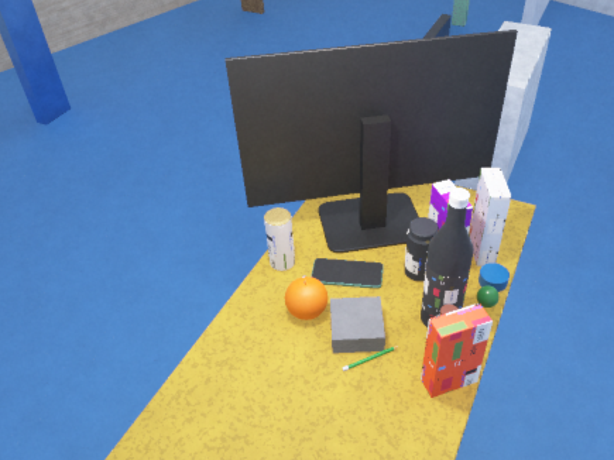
**Question:** What depth would a depth sensor at the camera report for the monitor at 369,126? Round it.
**Answer:** Around 1.1 meters.

**Question:** What's the distance between the phone at 347,273 and the monitor at 369,126? Round it.
**Answer:** Around 0.3 meters.

**Question:** the depth at the bottle at 448,260? Round it.
**Answer:** Around 1.0 meters.

**Question:** Need depth of the phone at 347,273 from the camera. Round it.
**Answer:** Around 1.2 meters.

